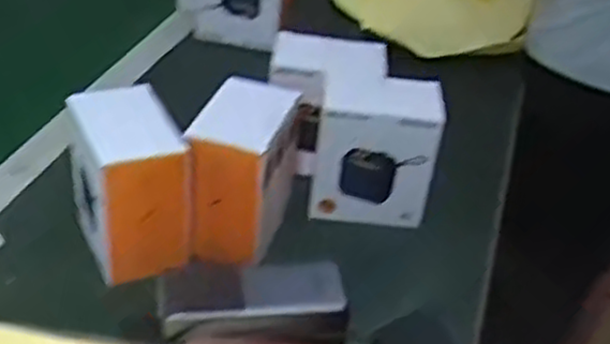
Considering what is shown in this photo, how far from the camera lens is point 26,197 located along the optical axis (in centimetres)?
67.2

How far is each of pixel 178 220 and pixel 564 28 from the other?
667 mm

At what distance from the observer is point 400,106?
26.09 inches

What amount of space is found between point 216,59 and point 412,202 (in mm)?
403

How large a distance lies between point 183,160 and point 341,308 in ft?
0.501

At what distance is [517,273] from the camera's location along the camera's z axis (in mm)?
1715

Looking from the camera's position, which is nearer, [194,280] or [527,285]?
[194,280]

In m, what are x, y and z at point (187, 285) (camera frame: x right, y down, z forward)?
(-0.081, 0.078, 0.549)

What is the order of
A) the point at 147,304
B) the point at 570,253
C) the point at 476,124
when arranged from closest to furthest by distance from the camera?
the point at 147,304
the point at 476,124
the point at 570,253

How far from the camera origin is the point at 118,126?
1.926ft

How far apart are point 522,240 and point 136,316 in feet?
4.066

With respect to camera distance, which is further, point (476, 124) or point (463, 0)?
point (463, 0)

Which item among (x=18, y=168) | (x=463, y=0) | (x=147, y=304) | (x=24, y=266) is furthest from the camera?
(x=463, y=0)

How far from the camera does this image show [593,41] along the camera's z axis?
1.011 meters

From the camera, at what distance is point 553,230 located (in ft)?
5.204

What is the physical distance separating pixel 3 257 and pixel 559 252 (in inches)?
48.52

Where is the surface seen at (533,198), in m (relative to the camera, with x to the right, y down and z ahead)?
(0.437, 0.052, 1.535)

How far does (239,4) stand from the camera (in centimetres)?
91.4

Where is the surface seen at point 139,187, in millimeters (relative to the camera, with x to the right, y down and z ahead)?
(-114, 11, 559)

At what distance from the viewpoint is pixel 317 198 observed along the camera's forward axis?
2.271 feet

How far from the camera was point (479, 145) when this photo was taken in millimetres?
1043

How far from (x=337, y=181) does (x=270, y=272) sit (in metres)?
0.139

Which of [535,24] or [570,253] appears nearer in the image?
[535,24]
